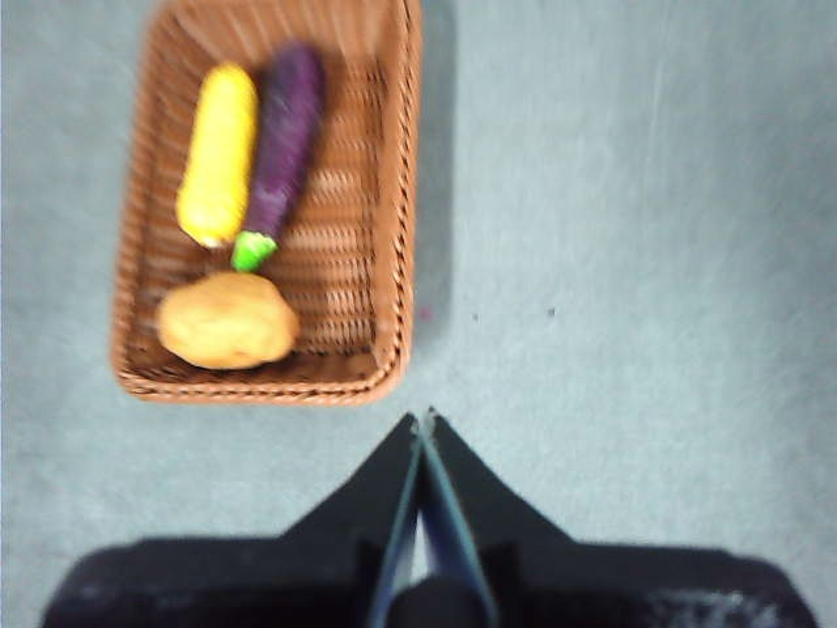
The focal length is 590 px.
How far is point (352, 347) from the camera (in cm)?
41.2
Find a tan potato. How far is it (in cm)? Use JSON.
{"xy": [225, 322], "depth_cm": 35.6}
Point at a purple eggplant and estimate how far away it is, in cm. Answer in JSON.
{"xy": [283, 145], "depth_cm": 39.8}
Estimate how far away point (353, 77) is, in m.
0.44
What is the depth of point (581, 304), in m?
0.41
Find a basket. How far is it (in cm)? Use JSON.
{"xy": [379, 196], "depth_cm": 41.6}
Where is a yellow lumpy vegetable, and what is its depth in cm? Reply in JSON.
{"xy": [220, 151], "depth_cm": 39.9}
